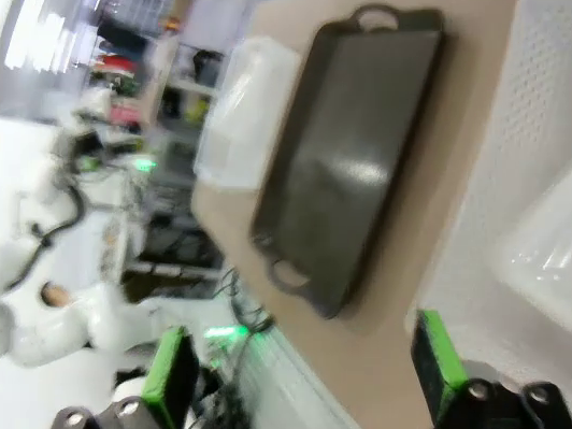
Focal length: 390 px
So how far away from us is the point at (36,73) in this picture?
4.312 metres
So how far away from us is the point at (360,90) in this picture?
0.517 metres
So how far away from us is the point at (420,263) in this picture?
0.389 metres
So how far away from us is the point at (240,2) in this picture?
4.086 metres
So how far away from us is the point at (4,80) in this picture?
3.672 metres
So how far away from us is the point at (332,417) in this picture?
0.662 metres
